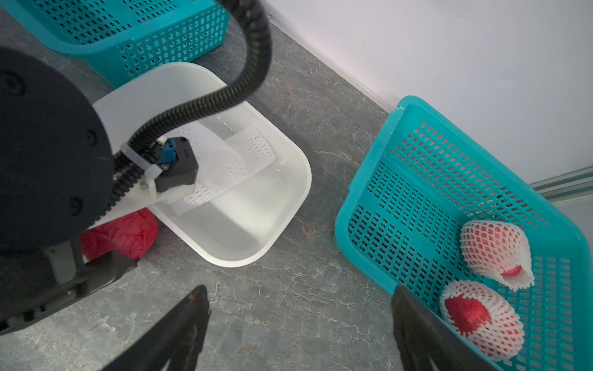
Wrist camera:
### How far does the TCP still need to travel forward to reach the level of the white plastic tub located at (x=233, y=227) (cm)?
Roughly 16.3 centimeters.

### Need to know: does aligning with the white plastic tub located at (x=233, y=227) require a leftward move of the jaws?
Yes.

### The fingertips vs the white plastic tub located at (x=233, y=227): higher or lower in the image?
Lower.

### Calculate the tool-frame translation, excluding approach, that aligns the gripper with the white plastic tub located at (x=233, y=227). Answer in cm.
Left 8.9 centimeters, then down 9.1 centimeters.

